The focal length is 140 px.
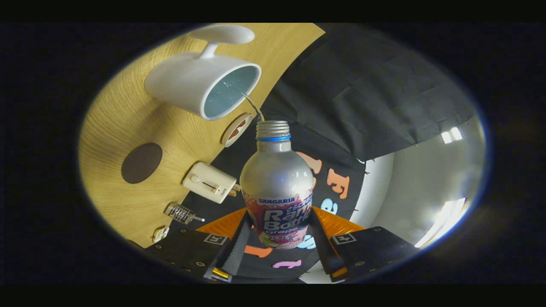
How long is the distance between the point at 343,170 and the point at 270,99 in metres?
0.864

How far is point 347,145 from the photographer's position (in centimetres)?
100.3

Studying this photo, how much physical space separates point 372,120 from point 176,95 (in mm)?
982

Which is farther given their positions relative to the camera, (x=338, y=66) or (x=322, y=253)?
(x=338, y=66)

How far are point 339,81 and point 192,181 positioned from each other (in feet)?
2.889

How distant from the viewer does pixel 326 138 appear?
3.310ft

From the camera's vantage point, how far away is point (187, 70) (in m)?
0.065

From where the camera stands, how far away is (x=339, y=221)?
0.100 meters

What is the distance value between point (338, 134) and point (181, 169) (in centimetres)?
97.9

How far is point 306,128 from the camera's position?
974 millimetres

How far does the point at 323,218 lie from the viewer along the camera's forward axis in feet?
0.358

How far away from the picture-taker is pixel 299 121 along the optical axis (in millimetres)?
935

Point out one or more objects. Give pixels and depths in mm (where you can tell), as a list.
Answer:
- white cup [187,81]: 68 mm
- uncapped bottle [277,183]: 96 mm
- counter [123,127]

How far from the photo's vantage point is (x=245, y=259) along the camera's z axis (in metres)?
0.677

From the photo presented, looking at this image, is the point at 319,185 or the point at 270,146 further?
the point at 319,185

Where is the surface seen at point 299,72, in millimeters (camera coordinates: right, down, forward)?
(125, -548, 625)

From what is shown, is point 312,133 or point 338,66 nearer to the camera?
point 338,66

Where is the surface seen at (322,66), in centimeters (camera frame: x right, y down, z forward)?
(23.8, -55.8, 55.1)
